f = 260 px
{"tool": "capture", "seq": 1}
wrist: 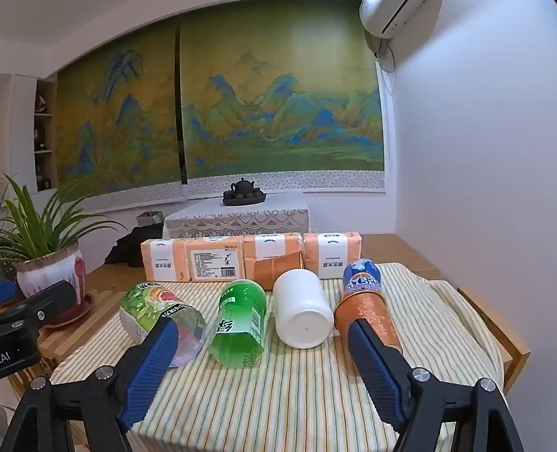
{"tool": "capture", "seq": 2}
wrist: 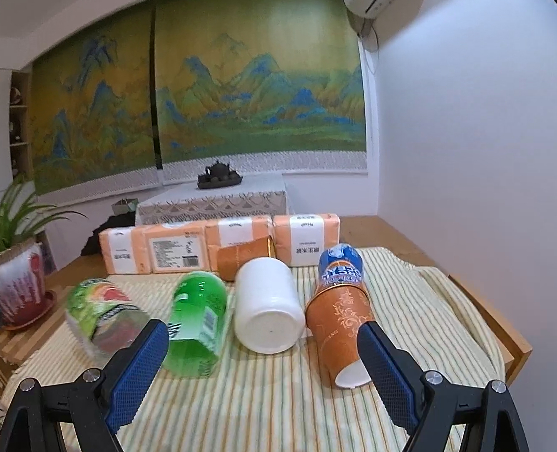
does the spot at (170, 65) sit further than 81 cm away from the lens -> yes
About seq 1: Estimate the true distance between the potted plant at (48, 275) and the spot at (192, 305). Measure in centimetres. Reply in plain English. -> 28.1 cm
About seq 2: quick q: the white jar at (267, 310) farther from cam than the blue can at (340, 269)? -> no
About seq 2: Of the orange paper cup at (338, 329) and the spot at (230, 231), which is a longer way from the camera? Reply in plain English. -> The spot at (230, 231).
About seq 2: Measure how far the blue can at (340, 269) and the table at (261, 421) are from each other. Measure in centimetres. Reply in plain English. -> The distance is about 19.4 cm.
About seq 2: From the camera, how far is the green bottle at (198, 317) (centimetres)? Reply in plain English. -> The green bottle at (198, 317) sits about 23.2 cm away.
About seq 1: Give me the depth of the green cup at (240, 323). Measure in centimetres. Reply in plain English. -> Roughly 27.2 cm from the viewpoint.
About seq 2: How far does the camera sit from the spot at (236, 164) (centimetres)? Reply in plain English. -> The depth is 177.3 cm.
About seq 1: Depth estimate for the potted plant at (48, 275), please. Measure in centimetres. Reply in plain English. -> The depth is 31.0 cm.
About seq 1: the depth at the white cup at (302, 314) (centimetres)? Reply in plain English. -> Around 28.4 cm.
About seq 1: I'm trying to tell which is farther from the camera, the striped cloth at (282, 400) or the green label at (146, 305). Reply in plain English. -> The green label is the more distant one.
